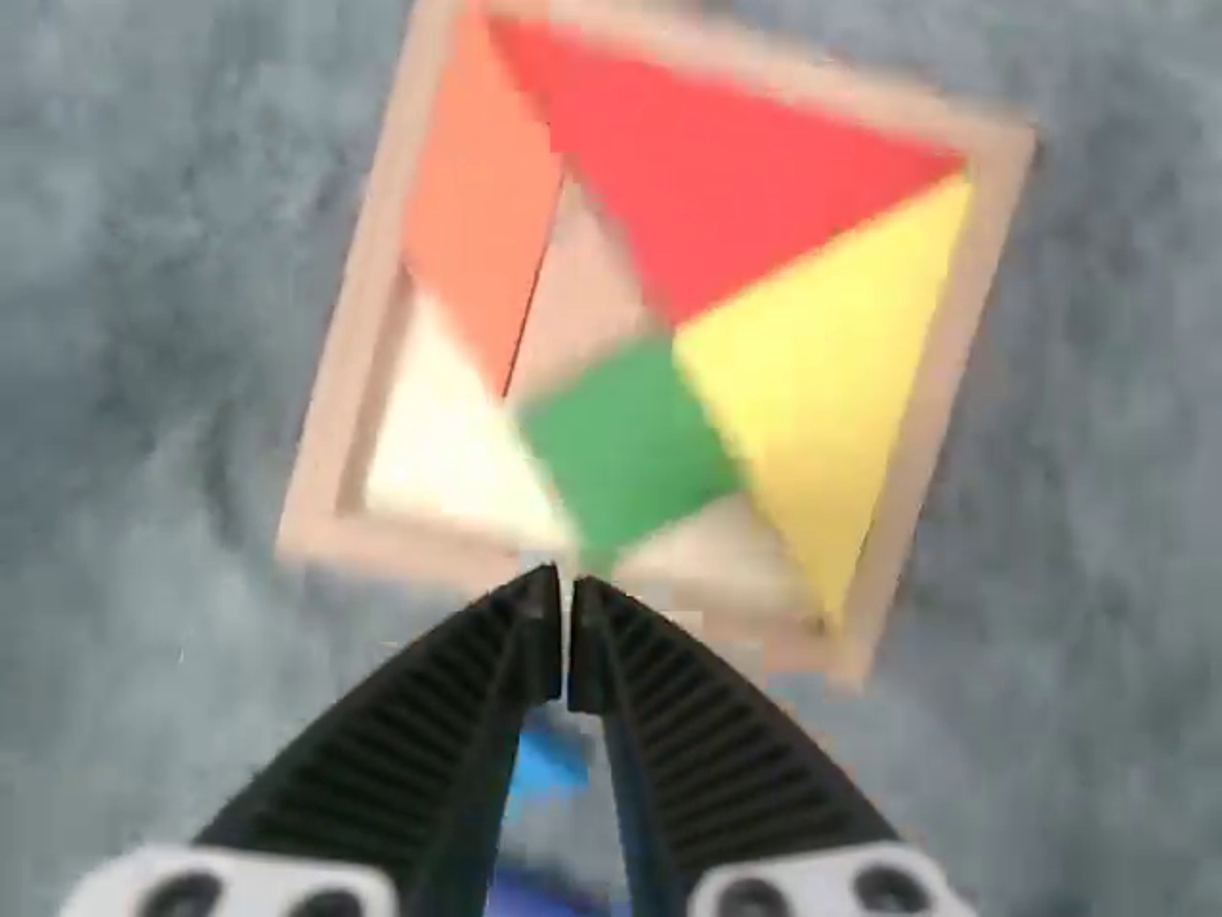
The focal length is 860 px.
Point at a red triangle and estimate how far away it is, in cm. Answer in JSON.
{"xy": [722, 182], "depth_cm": 17.2}
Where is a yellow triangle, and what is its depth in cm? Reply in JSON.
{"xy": [799, 367], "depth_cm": 17.5}
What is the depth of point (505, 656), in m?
0.11
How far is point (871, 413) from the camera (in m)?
0.18
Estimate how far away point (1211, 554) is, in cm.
18.8
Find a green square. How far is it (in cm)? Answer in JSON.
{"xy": [625, 444], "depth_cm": 17.3}
